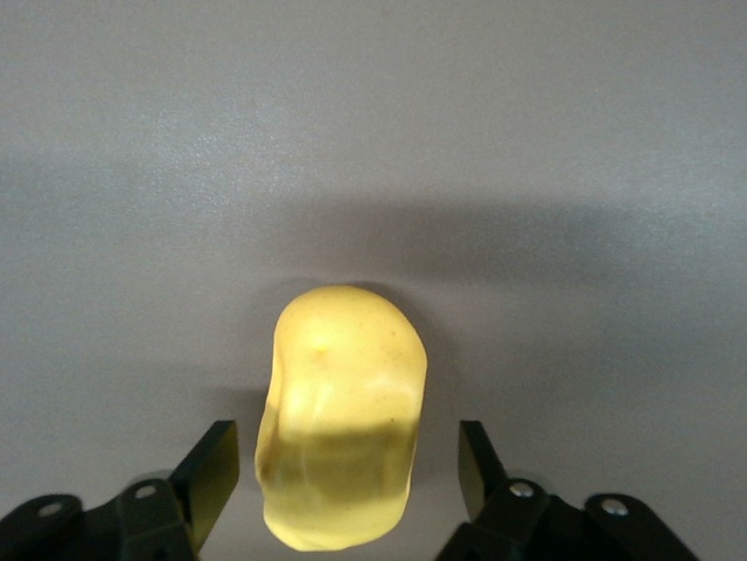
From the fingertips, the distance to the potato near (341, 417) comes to 0.033m.
